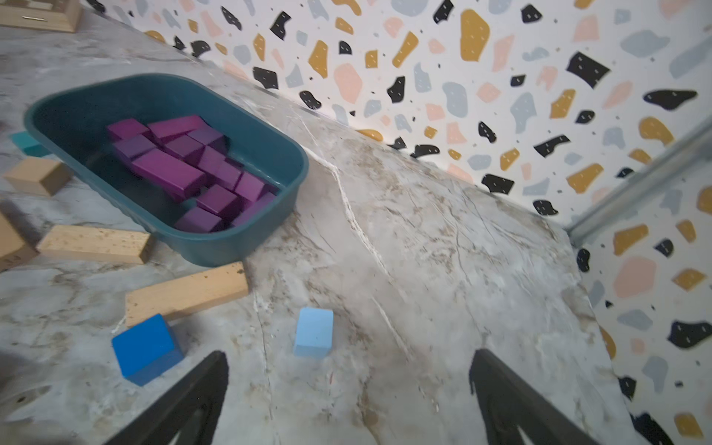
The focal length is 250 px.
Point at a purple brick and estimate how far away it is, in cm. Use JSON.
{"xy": [157, 165], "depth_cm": 25.0}
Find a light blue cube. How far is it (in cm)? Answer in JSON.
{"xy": [315, 325], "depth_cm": 20.8}
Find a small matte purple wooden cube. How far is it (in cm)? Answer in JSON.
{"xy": [198, 221], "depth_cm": 23.9}
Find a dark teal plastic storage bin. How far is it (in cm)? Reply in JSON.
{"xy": [68, 121], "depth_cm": 25.7}
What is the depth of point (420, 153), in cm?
49.0
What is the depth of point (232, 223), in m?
0.27
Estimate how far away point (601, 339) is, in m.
0.32
